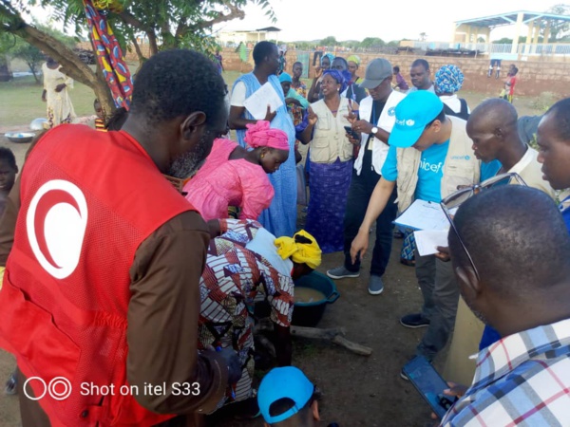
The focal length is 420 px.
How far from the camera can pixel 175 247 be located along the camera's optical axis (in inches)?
42.3

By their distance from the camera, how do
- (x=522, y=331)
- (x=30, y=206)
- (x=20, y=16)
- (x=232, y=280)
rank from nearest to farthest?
(x=522, y=331)
(x=30, y=206)
(x=232, y=280)
(x=20, y=16)

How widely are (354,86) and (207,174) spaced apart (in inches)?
142

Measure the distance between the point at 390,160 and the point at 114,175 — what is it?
2.46 meters

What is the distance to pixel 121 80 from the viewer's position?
3299 millimetres

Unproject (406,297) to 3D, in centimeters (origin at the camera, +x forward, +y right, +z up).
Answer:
(414, 119, -83)

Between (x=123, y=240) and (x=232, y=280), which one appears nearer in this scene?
(x=123, y=240)

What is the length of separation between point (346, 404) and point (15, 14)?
340 centimetres

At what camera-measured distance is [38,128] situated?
1005 cm

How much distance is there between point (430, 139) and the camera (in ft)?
9.30

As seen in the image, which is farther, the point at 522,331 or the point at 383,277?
the point at 383,277

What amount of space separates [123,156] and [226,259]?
1060 mm

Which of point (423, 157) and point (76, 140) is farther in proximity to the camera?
point (423, 157)

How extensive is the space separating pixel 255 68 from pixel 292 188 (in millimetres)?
1272

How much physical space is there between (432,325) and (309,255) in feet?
3.58

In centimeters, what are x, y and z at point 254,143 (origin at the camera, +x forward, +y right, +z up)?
(342, -25, 57)

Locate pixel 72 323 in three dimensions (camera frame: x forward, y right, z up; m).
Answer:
(1.19, -0.60, -0.31)

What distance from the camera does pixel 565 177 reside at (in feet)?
5.96

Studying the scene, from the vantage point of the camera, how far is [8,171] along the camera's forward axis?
10.5ft

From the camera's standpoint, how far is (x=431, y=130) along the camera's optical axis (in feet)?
9.15

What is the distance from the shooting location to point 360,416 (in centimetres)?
272

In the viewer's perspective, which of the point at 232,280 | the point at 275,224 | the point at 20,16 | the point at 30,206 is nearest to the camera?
the point at 30,206

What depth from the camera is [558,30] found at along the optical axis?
128 feet
